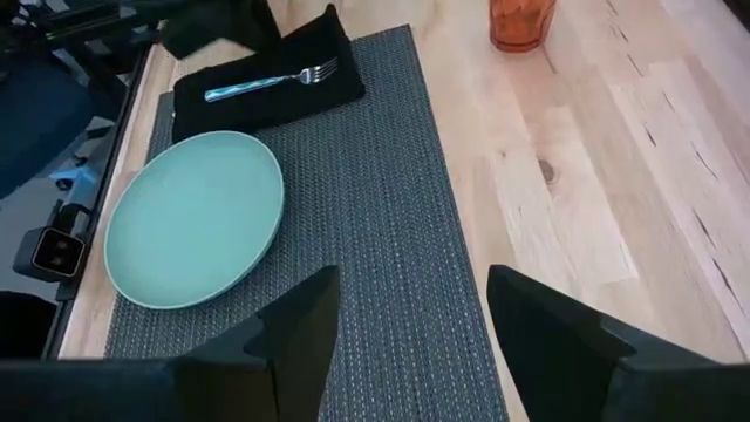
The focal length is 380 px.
How deep is the black folded napkin near x=270, y=76 relative to the fingertips, in the gripper's pointing direction?
a. 8.4 cm
b. 40.8 cm
c. 18.6 cm
d. 89.8 cm
-> b.
To center the gripper on the black folded napkin near x=270, y=76, go left or right?
a. right
b. left
-> b.
In the wrist cam view, is the black folded napkin near x=270, y=76 up or down from where the gripper points, and by how much?
a. down by 4.9 cm
b. up by 4.9 cm
-> b.
